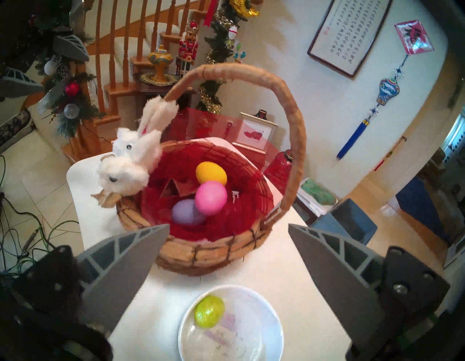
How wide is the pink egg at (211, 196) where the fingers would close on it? 3.8 cm.
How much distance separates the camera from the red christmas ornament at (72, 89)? 66.0 cm.
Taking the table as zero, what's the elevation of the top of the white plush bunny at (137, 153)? 22.0 cm.
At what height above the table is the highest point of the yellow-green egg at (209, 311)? 5.4 cm.
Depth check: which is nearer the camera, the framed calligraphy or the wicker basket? The wicker basket.
